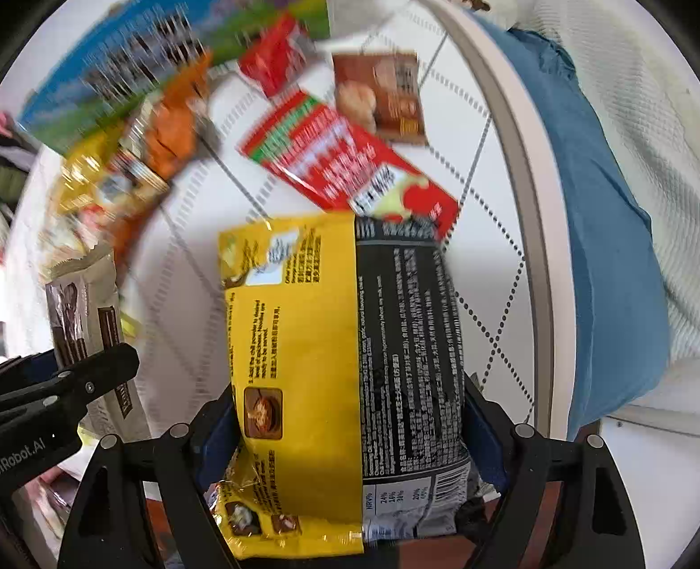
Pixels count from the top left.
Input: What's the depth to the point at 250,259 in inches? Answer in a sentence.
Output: The point at 250,259 lies at roughly 4.0 in from the camera.
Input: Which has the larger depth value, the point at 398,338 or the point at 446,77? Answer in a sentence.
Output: Of the point at 398,338 and the point at 446,77, the one with the larger depth is the point at 446,77.
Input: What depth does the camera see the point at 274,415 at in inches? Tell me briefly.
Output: The depth of the point at 274,415 is 3.0 in.
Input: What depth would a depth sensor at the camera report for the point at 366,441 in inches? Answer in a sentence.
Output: The camera's distance to the point at 366,441 comes out to 3.0 in.
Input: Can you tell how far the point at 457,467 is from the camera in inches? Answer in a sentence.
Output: Measured from the camera, the point at 457,467 is 2.9 in away.
